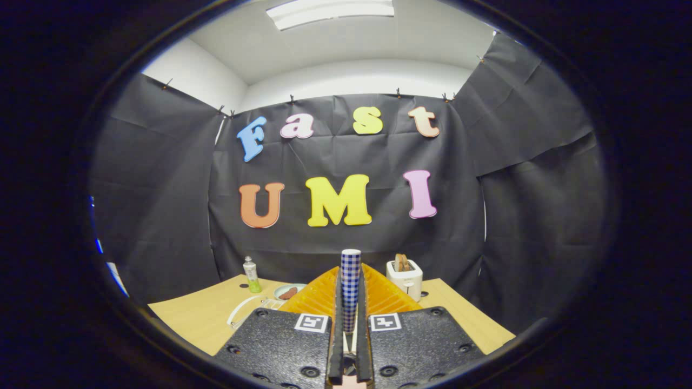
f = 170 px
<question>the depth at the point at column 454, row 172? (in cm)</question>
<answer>96.2 centimeters.</answer>
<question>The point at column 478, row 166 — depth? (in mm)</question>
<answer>901 millimeters.</answer>
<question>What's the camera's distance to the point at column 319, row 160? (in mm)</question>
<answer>982 millimeters.</answer>
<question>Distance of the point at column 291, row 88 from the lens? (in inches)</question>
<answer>51.7 inches.</answer>
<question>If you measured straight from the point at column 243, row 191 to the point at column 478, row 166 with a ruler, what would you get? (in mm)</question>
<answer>1538 millimeters.</answer>
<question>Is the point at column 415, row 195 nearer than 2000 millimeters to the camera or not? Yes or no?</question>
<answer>Yes.</answer>
